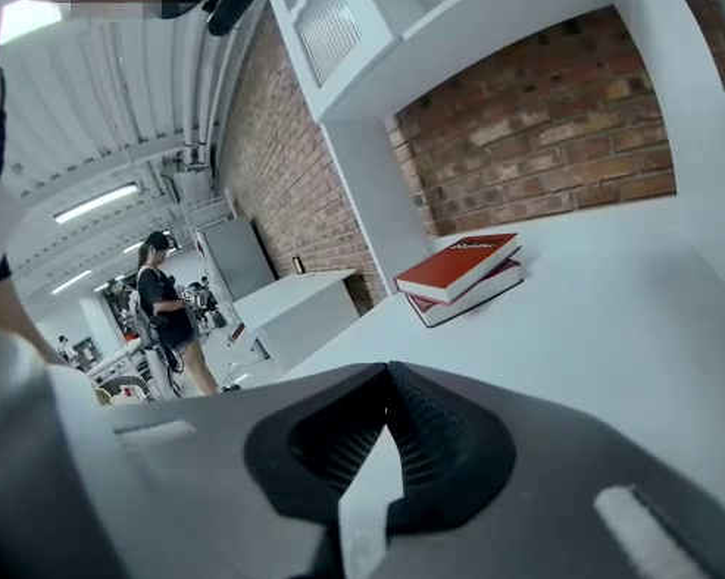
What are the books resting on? The books are stacked on a white surface.
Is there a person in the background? Yes, a person is standing in the background.
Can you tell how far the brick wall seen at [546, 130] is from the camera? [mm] 325 mm
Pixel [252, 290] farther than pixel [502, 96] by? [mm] 1781 mm
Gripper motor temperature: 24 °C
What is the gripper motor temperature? 24 °C
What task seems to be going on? The gripper seems to be getting ready to handle the stacked books.
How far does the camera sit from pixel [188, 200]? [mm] 2768 mm
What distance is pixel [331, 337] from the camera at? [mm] 1094 mm
